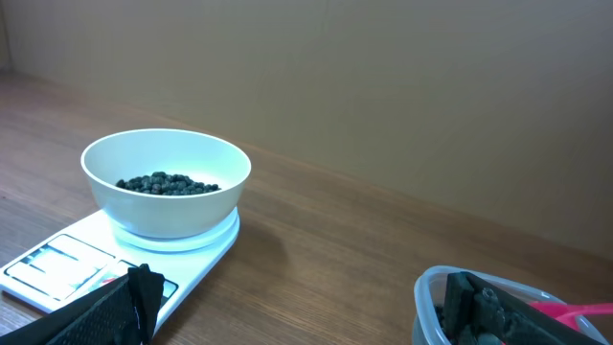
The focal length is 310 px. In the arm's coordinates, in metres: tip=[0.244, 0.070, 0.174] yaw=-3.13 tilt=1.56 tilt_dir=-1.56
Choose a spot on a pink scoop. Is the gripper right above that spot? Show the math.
Pink scoop: at (562, 311)
Going straight down, the gripper lands: below the picture
Offset right in the picture ≈ 0.217 m
Offset up in the picture ≈ 0.097 m
Picture right, in the arm's axes = (cos(yaw), sin(yaw)) = (cos(-3.13), sin(-3.13)) = (-1.000, -0.012)
Picture up, in the arm's axes = (-sin(yaw), cos(yaw)) = (0.012, -1.000)
Move = offset right × picture right + offset up × picture up = 0.217 × (-1.000, -0.012) + 0.097 × (0.012, -1.000) = (-0.216, -0.100) m
Target = tip + move = (0.244, 0.070) + (-0.216, -0.100) = (0.028, -0.030) m
Distance to move = √((-0.216)² + (-0.100)²) = 0.238 m
Lined up (within 0.02 m)? 0.238 ≥ 0.02, so no
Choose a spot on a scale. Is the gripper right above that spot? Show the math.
Scale: at (86, 255)
Going straight down, the gripper lands: below the picture
Offset right in the picture ≈ -0.178 m
Offset up in the picture ≈ 0.160 m
Picture right, in the arm's axes = (cos(yaw), sin(yaw)) = (cos(-3.13), sin(-3.13)) = (-1.000, -0.012)
Picture up, in the arm's axes = (-sin(yaw), cos(yaw)) = (0.012, -1.000)
Move = offset right × picture right + offset up × picture up = -0.178 × (-1.000, -0.012) + 0.160 × (0.012, -1.000) = (0.180, -0.158) m
Target = tip + move = (0.244, 0.070) + (0.180, -0.158) = (0.424, -0.088) m
Distance to move = √(0.180² + (-0.158)²) = 0.240 m
Lined up (within 0.02 m)? 0.240 ≥ 0.02, so no
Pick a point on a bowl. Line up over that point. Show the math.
Bowl: at (130, 153)
Going straight down, the gripper lands: below the picture
Offset right in the picture ≈ -0.191 m
Offset up in the picture ≈ 0.271 m
Picture right, in the arm's axes = (cos(yaw), sin(yaw)) = (cos(-3.13), sin(-3.13)) = (-1.000, -0.012)
Picture up, in the arm's axes = (-sin(yaw), cos(yaw)) = (0.012, -1.000)
Move = offset right × picture right + offset up × picture up = -0.191 × (-1.000, -0.012) + 0.271 × (0.012, -1.000) = (0.194, -0.269) m
Target = tip + move = (0.244, 0.070) + (0.194, -0.269) = (0.438, -0.199) m
Distance to move = √(0.194² + (-0.269)²) = 0.332 m
Already lined up (within 0.02 m)? 0.332 ≥ 0.02, so no
